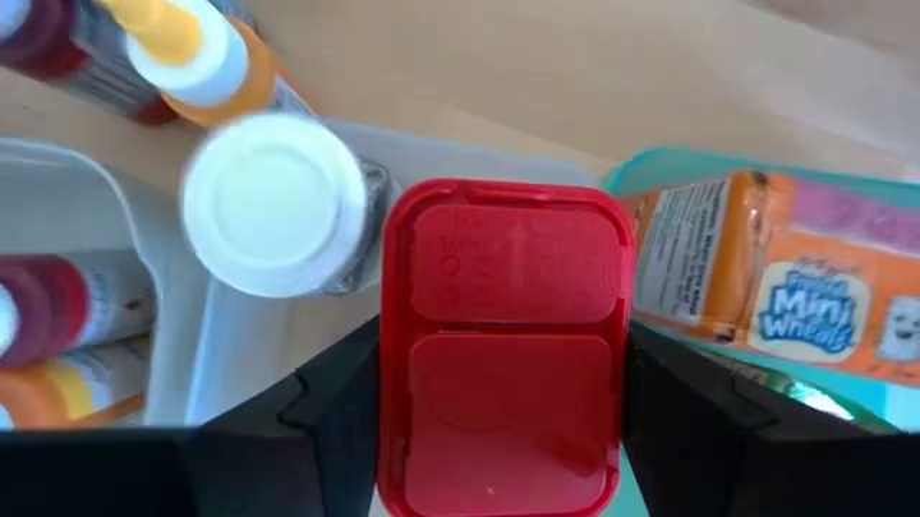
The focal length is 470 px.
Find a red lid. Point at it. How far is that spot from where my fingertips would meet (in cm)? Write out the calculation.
Where the fingertips would meet: pixel (502, 335), depth ≈ 10.9 cm
Red lid: pixel (509, 253), depth ≈ 8.3 cm
Ahead = object depth - fingertip depth = 8.3 - 10.9 = -2.6 cm
Right of the fingertips ≈ -0.1 cm
Down from the fingertips ≈ -1.9 cm
Straight-line distance = sqrt(ahead^2 + right^2 + down^2) = sqrt((-2.6)^2 + (-0.1)^2 + (-1.9)^2) = 3.2 cm
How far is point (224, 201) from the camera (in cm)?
11.1
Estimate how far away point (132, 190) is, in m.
0.143
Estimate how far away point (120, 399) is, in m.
0.170
